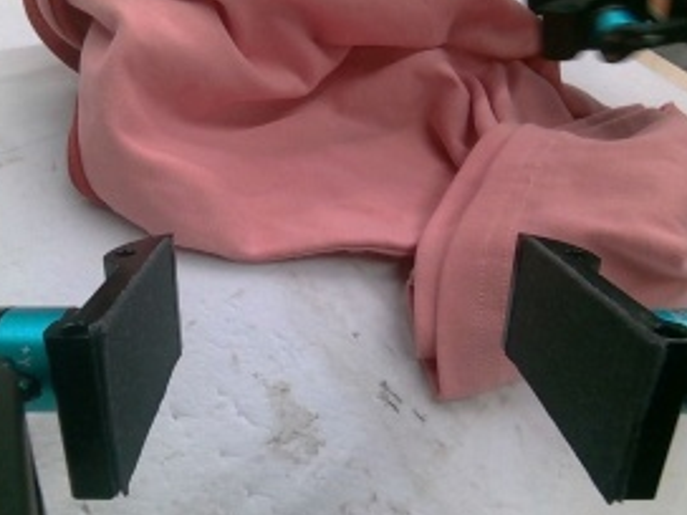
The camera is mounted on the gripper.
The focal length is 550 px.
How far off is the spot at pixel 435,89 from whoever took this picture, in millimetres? ~229 mm
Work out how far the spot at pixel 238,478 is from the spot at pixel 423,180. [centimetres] ~14 cm
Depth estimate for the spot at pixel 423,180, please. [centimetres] ~22 cm
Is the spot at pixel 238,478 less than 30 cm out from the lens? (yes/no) yes
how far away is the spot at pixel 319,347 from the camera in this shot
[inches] ~6 in
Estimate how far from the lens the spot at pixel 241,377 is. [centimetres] ~14 cm
